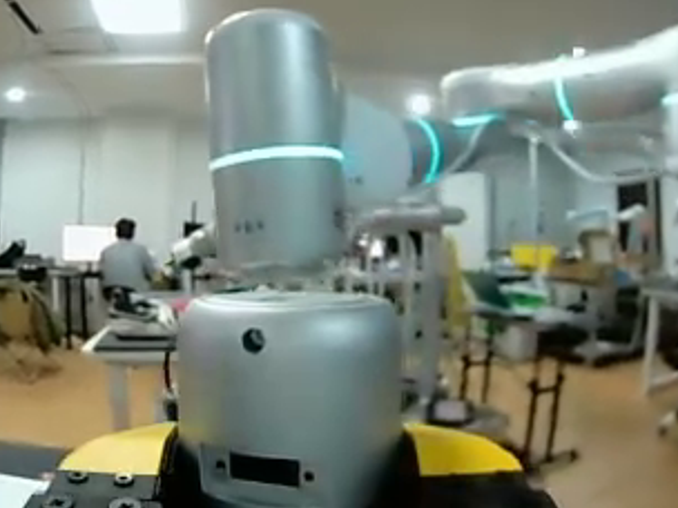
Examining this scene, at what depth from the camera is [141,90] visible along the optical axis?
4.014m

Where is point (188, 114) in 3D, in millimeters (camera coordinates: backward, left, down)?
(-4605, 1560, -1452)

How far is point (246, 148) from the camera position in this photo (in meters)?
0.316

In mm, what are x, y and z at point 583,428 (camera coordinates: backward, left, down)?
(-2342, -1421, 1019)

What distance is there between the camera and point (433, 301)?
2177 mm

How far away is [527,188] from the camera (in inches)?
188.62

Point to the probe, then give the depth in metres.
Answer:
(288, 480), 0.078 metres

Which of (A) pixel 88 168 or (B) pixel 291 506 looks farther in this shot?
(A) pixel 88 168

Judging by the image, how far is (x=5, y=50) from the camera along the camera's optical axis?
282.8 cm

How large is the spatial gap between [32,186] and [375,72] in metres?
3.706

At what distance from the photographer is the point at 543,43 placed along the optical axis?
3.239 metres

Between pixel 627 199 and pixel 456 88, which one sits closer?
pixel 456 88

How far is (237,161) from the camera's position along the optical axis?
1.045 ft

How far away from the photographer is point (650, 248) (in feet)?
15.296

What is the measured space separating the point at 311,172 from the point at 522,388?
3260 mm

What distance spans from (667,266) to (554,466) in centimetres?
382.3

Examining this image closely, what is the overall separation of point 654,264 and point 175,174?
5301 millimetres

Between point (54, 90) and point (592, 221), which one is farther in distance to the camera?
point (592, 221)
